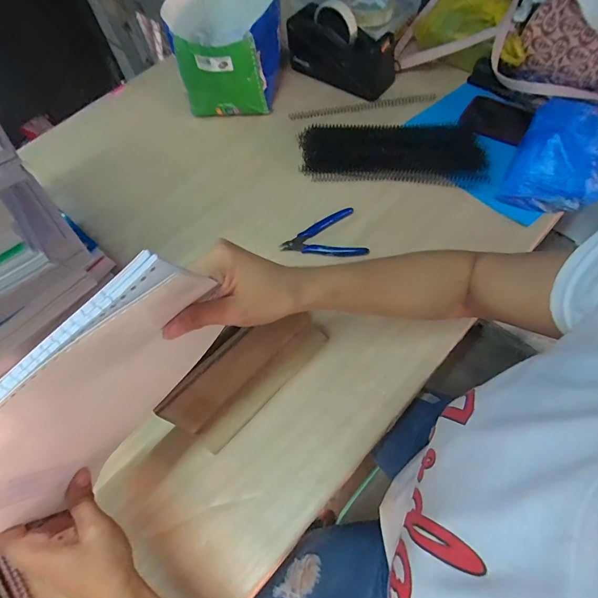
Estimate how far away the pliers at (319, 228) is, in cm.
56.1
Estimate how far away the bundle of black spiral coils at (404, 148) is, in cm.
62.2
